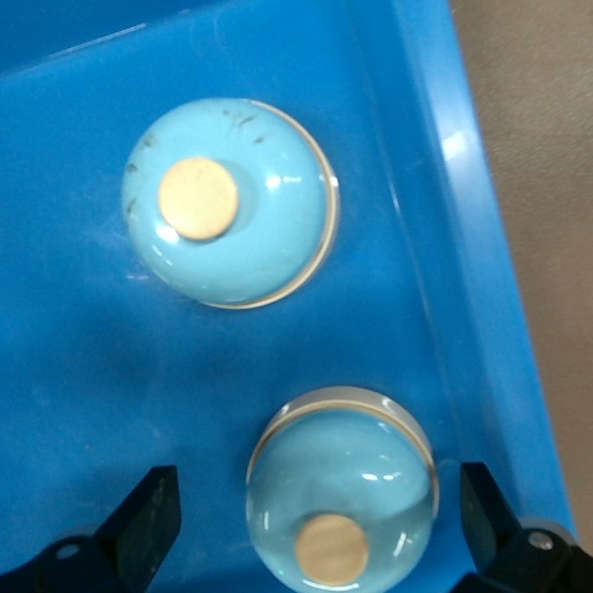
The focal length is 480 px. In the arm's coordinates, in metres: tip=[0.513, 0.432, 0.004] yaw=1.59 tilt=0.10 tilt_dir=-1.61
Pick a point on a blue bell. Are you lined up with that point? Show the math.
Blue bell: pixel (342, 488)
Spot straight below the gripper: (319, 472)
Offset right in the picture ≈ 0.011 m
Offset up in the picture ≈ 0.010 m (as if seen from straight overhead; perspective puts the point's pixel below the landing spot)
Picture right, in the arm's axes = (cos(yaw), sin(yaw)) = (cos(1.59), sin(1.59)) = (-0.019, 1.000)
Picture up, in the arm's axes = (-sin(yaw), cos(yaw)) = (-1.000, -0.019)
Move = offset right × picture right + offset up × picture up = 0.011 × (-0.019, 1.000) + 0.010 × (-1.000, -0.019) = (-0.010, 0.011) m
Target = tip + move = (0.513, 0.432) + (-0.010, 0.011) = (0.503, 0.443) m
Distance to move = √((-0.010)² + 0.011²) = 0.015 m
Lined up (within 0.02 m)? 0.015 < 0.02, so yes
